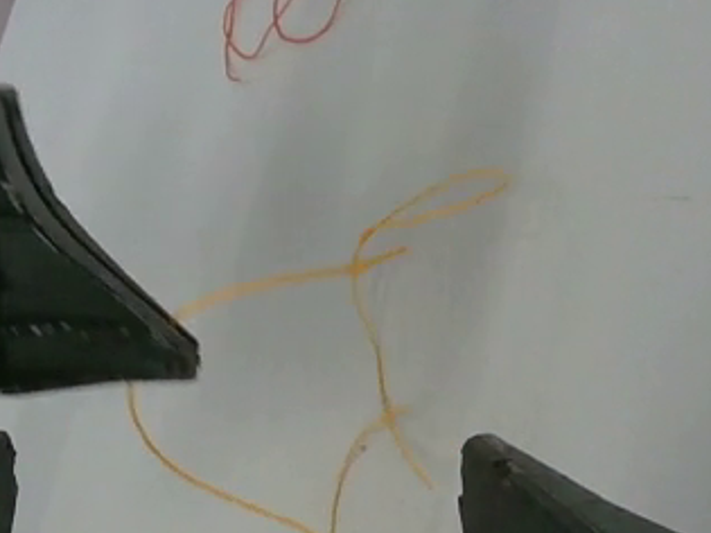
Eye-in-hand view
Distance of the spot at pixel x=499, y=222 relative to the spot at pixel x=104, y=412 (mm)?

A string stretched from the spot at pixel x=104, y=412 to the spot at pixel x=499, y=222 would measure 323 mm.

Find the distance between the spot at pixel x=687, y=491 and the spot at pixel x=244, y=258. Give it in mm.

The spot at pixel x=687, y=491 and the spot at pixel x=244, y=258 are 318 mm apart.

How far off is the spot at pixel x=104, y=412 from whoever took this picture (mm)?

From where the picture was taken, the spot at pixel x=104, y=412 is about 632 mm away.

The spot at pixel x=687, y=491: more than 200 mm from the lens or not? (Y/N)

Y

